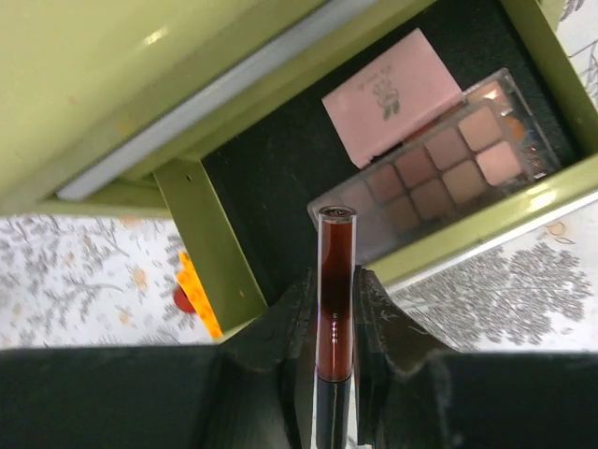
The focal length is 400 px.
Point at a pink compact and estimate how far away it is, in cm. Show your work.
Position in the image: (401, 91)
Edges: (338, 135), (442, 62)
Size in the image = √((442 - 338)² + (135 - 62)²) = 127 px
Physical size ≈ 7.3 cm
Depth = focal length × physical size / size in the image = 400 × 7.3 / 127 = 23.0 cm
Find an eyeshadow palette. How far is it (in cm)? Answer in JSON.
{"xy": [480, 154], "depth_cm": 21.7}
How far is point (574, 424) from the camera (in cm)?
3.0
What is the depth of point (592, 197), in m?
0.175
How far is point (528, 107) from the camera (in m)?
0.228
